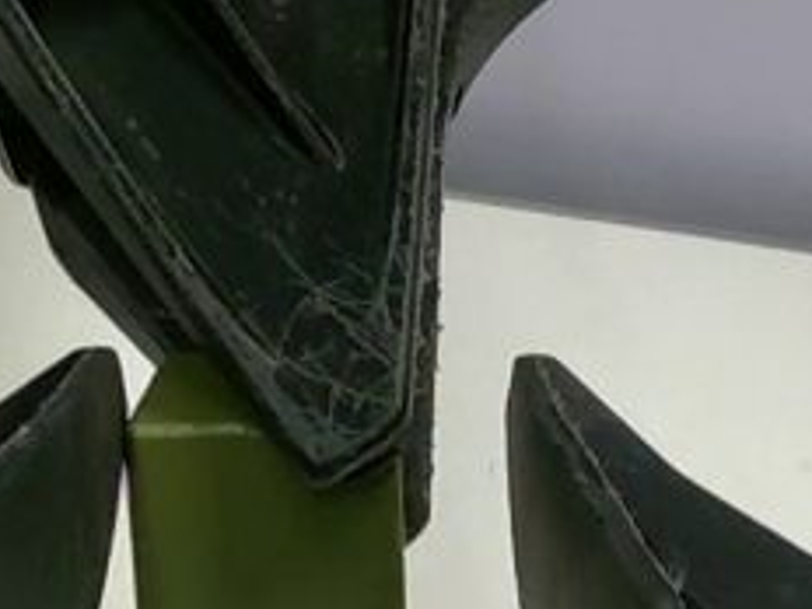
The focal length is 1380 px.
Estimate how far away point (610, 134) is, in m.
0.793
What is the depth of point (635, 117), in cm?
78.6
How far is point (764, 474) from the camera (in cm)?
65.1
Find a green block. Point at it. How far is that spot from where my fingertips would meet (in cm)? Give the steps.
Where the fingertips would meet: pixel (309, 387), depth ≈ 14.9 cm
Green block: pixel (257, 561), depth ≈ 15.2 cm
Forward = object depth - fingertip depth = 15.2 - 14.9 = 0.3 cm
Right of the fingertips ≈ -0.6 cm
Down from the fingertips ≈ 2.0 cm
Total distance = √(forward² + right² + down²) = √(0.3² + (-0.6)² + 2.0²) = 2.1 cm
